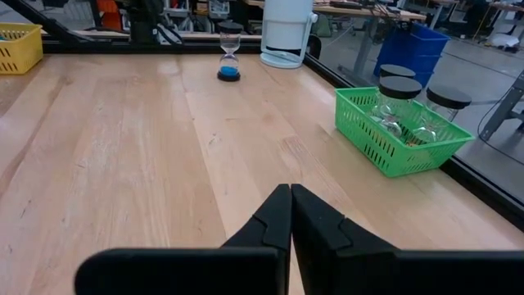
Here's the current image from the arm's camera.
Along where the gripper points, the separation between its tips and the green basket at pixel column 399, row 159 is 0.184 m.
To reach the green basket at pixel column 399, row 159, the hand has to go right.
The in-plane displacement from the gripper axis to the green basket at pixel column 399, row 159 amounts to 0.143 m to the right and 0.062 m down.
